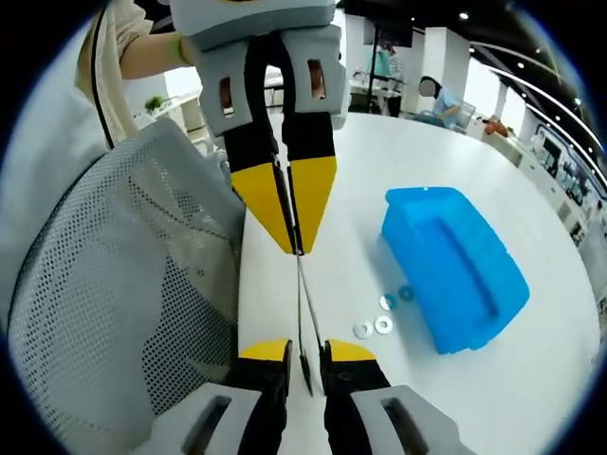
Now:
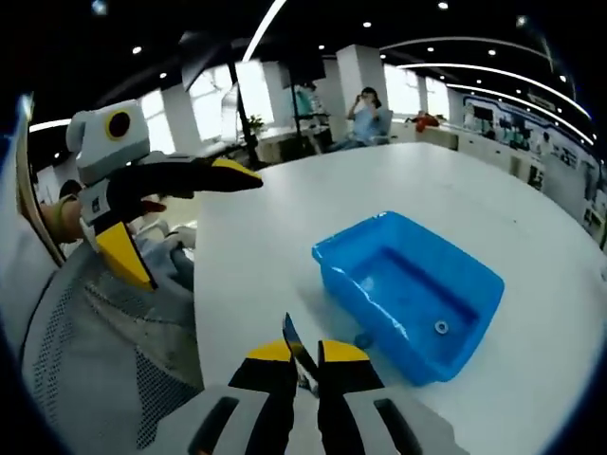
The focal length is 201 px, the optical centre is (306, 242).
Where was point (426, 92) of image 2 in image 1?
[504, 100]
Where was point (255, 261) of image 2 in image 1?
hidden
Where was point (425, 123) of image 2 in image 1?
[495, 129]
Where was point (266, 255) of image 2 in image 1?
hidden
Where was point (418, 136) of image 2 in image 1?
[485, 137]
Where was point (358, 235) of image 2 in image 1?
[424, 196]
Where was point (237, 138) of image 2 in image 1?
hidden
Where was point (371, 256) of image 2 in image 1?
[427, 221]
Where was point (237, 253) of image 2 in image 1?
hidden
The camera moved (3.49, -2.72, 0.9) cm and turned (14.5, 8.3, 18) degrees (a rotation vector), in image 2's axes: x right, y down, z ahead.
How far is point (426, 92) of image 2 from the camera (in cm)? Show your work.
Same point in image 1: (504, 100)
Lens distortion: too large to triangulate
Depth ≈ 371.5 cm
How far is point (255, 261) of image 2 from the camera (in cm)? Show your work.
Same point in image 1: hidden, so can't triangulate
Depth ≈ 27.5 cm
